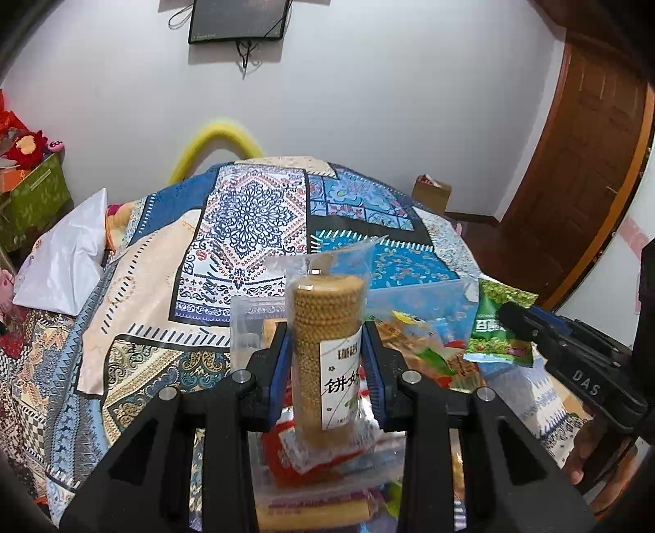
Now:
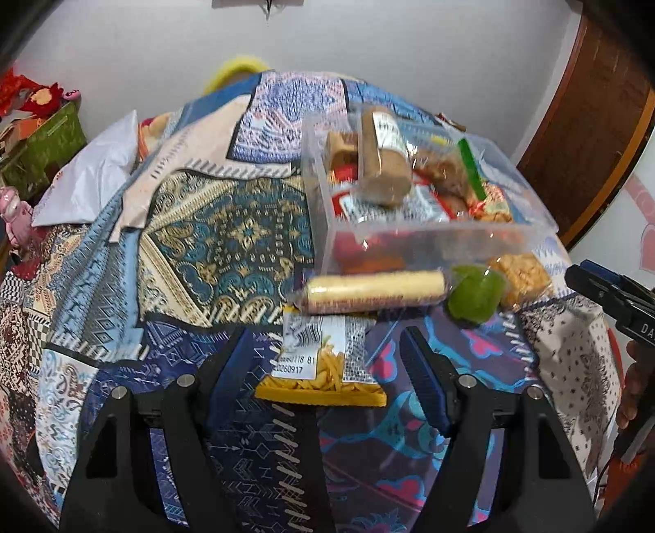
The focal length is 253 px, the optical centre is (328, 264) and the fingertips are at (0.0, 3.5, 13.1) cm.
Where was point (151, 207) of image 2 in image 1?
[105, 376]
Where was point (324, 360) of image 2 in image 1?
out of view
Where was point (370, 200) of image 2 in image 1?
[309, 450]
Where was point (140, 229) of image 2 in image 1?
[100, 397]
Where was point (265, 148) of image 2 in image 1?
[210, 302]
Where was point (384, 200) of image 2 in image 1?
[321, 453]
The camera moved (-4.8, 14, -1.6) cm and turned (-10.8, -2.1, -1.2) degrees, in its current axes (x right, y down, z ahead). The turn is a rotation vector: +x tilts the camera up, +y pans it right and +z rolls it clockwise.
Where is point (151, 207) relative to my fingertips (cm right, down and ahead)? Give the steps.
Same point in image 1: (105, 376)
Lens distortion: too large to triangulate
Depth by eye ≈ 21.2 cm
Right of the camera ≈ -18.5 cm
Down from the camera ≈ -6.0 cm
From the fingertips = (right, down, depth) - fingertips = (-18.5, -6.0, 21.2) - (0.0, 3.5, 13.1) = (-18.5, -9.5, 8.1) cm
Is that point where the fingertips would close? no
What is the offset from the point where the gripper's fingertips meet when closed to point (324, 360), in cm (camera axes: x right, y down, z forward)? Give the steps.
Same point in image 1: out of view, so can't triangulate
Depth by eye ≈ 11.7 cm
Right of the camera ≈ -0.2 cm
Down from the camera ≈ 4.7 cm
From the fingertips = (right, down, depth) - fingertips = (-0.2, 4.7, 11.7) - (0.0, 3.5, 13.1) = (-0.2, 1.2, -1.4) cm
Is that point where the fingertips would close? yes
